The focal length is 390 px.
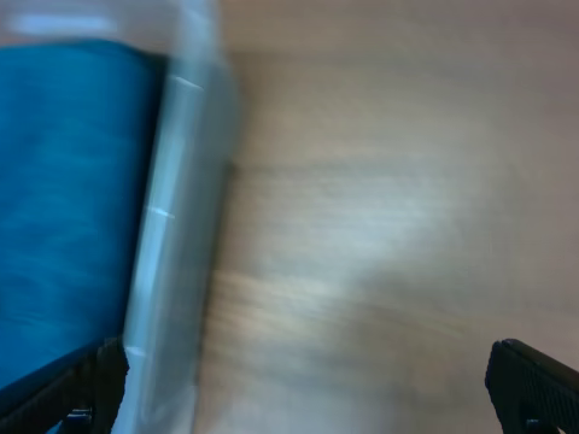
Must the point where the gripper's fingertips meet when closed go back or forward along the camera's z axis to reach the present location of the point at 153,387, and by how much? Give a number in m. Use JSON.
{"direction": "forward", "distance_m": 0.165}

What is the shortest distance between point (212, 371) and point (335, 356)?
0.112m

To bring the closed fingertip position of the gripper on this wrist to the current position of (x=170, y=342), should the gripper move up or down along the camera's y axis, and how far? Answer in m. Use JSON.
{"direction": "down", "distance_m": 0.054}

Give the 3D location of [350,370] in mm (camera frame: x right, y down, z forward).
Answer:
(52, 130, 329)

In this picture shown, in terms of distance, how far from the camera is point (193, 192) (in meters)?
0.275

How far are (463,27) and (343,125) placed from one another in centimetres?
14.0

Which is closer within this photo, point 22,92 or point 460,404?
point 22,92

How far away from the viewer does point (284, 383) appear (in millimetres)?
339

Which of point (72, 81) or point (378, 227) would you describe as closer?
point (72, 81)

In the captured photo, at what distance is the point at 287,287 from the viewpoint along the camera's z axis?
0.349 metres

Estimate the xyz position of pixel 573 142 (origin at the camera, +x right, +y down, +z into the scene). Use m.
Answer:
(0.238, -0.062, 0.314)

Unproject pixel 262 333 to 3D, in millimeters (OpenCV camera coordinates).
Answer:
(-23, 103, 348)

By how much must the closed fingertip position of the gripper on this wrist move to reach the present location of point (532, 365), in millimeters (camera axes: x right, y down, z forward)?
(45, -5, -19)

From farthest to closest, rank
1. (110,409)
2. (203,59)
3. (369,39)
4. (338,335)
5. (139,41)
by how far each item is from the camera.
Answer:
(369,39) > (338,335) > (139,41) > (203,59) > (110,409)

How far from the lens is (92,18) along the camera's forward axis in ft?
0.971

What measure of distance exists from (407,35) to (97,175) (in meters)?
0.289

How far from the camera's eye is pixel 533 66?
1.075 ft

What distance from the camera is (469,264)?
320 mm

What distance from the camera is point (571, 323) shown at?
0.298 m

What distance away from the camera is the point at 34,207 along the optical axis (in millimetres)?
253

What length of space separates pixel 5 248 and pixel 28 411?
0.781 ft

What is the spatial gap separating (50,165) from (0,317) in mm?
102

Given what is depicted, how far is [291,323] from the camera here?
34.4cm

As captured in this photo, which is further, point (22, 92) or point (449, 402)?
point (449, 402)

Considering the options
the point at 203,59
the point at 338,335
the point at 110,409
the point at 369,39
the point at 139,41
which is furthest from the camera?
the point at 369,39

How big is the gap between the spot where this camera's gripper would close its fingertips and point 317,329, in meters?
0.253

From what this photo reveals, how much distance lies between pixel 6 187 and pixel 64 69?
0.087 meters
